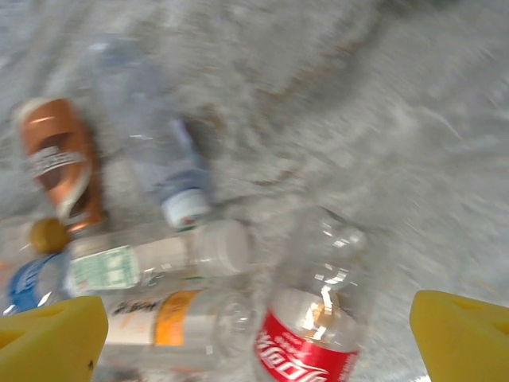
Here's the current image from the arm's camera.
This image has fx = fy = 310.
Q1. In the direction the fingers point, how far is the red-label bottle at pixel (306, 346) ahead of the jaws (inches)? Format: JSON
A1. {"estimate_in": 1.8}

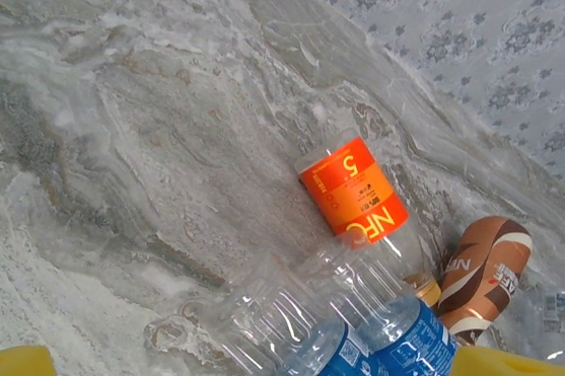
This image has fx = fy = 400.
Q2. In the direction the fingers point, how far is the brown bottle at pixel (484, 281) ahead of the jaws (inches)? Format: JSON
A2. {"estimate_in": 8.6}

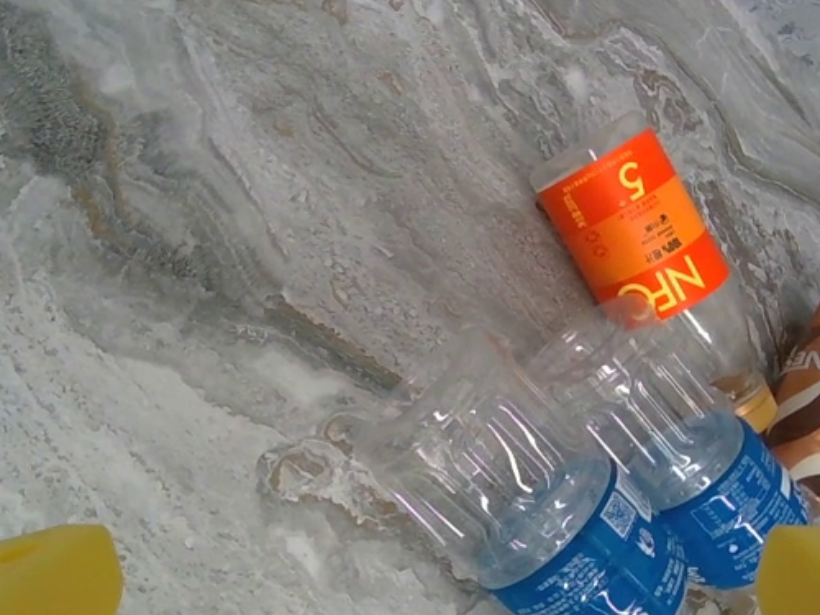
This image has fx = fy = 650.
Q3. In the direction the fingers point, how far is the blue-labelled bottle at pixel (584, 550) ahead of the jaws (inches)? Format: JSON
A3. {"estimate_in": 3.7}

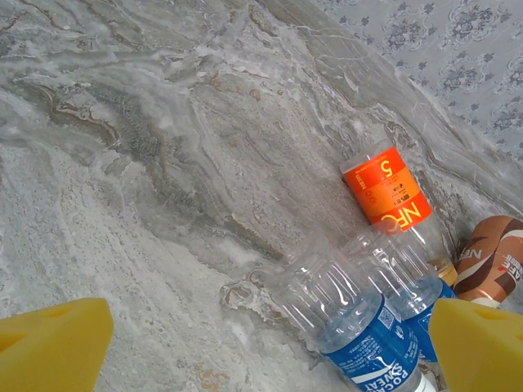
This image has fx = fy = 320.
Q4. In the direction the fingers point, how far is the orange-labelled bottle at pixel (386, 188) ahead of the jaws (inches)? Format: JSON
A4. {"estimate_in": 8.3}

